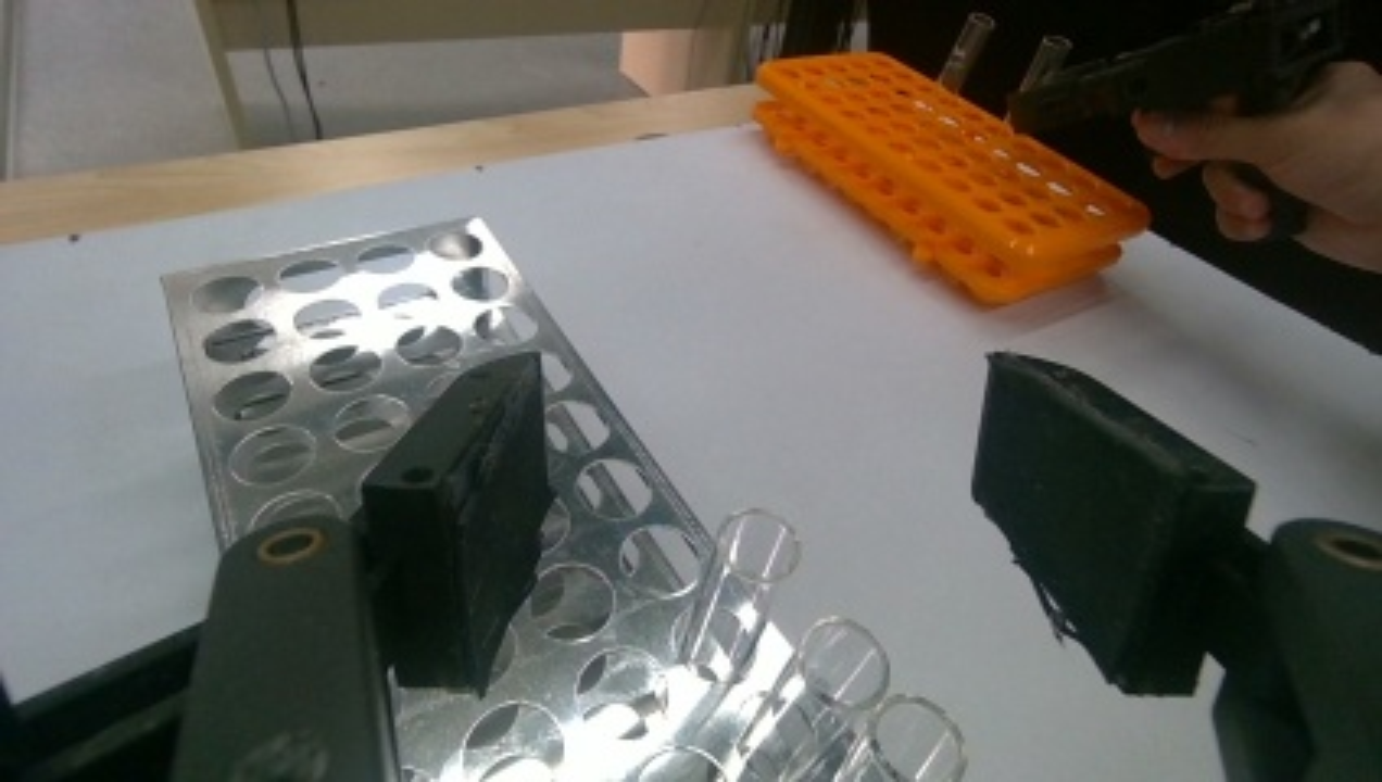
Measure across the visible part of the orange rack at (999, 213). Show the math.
Real size ≈ 24.7 cm
Opposite edges: (760, 71), (1092, 271)
Apparent size = √((1092 - 760)² + (271 - 71)²) = 388 px
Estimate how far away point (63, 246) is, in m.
0.327
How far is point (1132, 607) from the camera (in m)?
0.075
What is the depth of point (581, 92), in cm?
217.2
